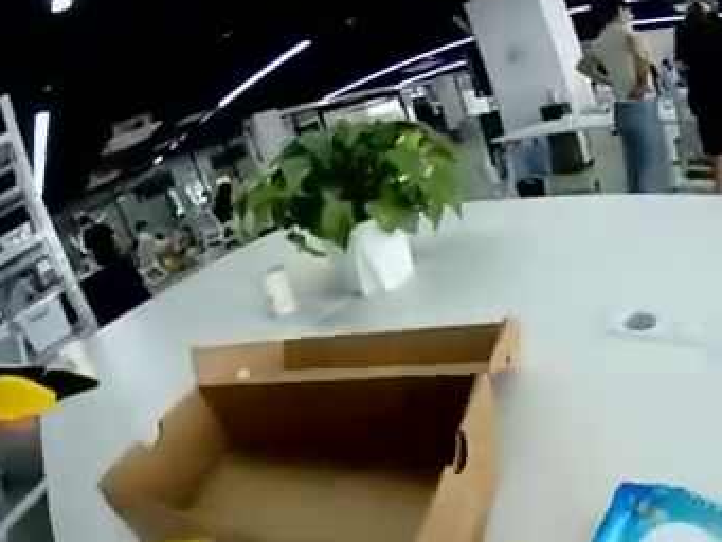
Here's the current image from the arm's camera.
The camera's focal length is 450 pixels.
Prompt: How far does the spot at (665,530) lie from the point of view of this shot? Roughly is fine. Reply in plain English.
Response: Roughly 7 inches from the viewpoint.

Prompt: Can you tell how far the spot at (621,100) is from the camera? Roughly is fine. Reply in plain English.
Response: About 88 inches.

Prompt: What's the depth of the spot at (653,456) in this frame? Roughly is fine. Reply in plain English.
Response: I'd say 10 inches.

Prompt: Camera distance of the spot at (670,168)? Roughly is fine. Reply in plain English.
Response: 88 inches, roughly.

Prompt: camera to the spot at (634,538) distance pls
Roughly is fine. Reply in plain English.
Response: Maybe 7 inches.

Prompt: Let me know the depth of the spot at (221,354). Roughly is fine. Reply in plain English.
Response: I'd estimate 18 inches.

